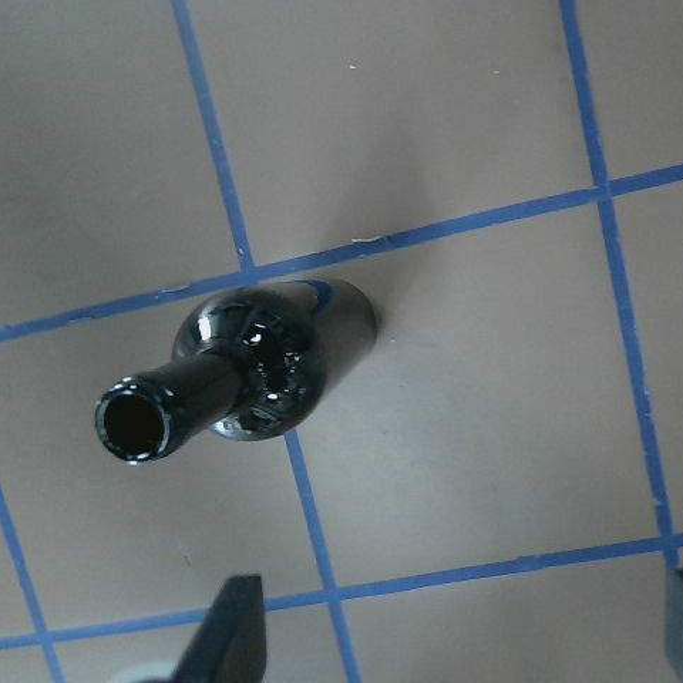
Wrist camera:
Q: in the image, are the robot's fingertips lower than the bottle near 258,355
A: Yes
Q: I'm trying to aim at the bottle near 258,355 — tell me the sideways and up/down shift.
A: 7.8 cm left, 4.2 cm up
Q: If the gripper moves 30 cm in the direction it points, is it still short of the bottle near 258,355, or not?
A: No
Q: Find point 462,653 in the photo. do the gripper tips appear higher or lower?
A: Higher
